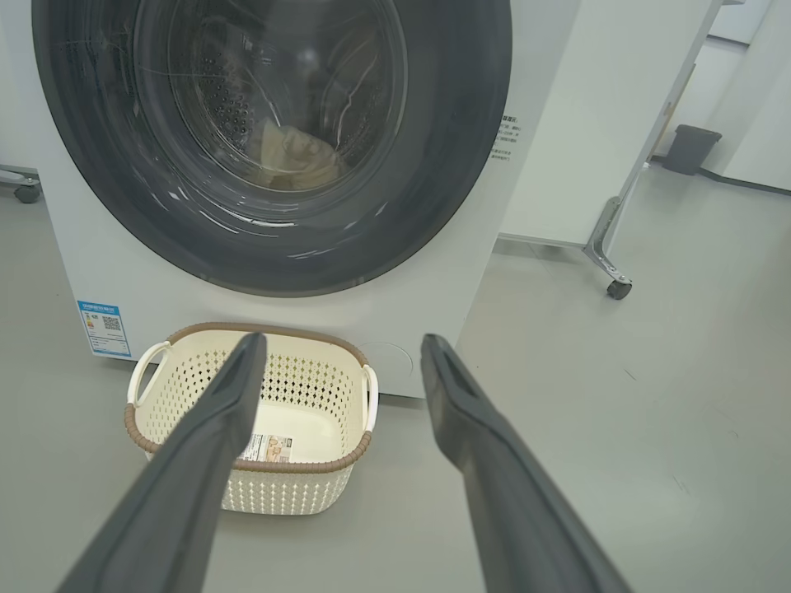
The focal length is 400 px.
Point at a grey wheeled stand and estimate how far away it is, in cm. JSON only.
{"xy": [619, 289], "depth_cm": 109.6}
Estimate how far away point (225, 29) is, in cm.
43.9
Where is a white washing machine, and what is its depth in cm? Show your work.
Position in the image: (311, 178)
Opposite edges: (45, 198), (510, 198)
Size in pixels = 510 − 45 = 465 px
Physical size ≈ 57.2 cm
Distance = focal length × physical size ÷ size in pixels = 400 × 57.2 ÷ 465 = 49.2 cm
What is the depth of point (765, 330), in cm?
106.1
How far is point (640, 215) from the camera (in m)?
1.80
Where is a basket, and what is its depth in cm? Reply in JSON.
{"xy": [319, 398], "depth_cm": 62.5}
